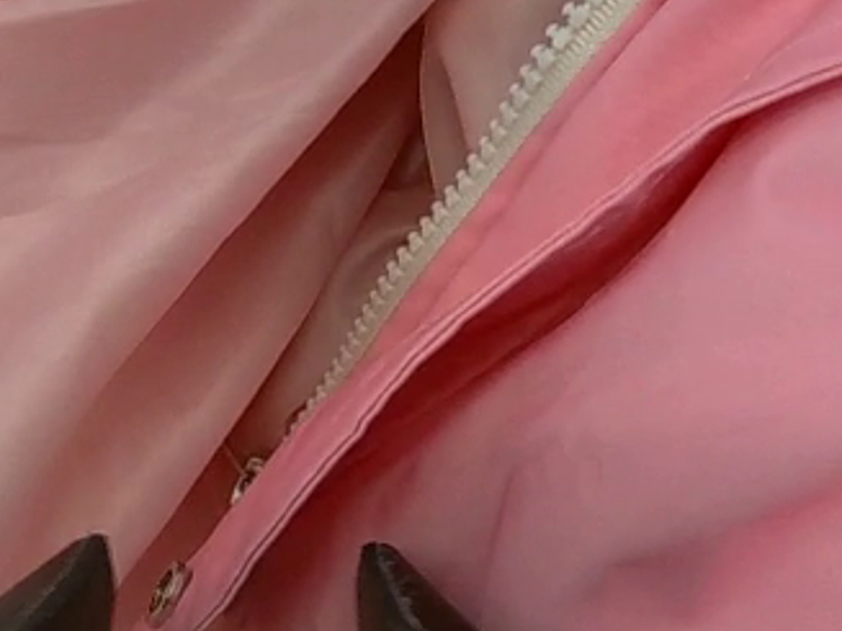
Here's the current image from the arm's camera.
- Should the hand be moved left or right to match up with the zipper teeth near <565, 50>?
- right
- The zipper teeth near <565, 50> — how far ahead of the fingertips along the approach axis? (in inches)
- around 2.0 in
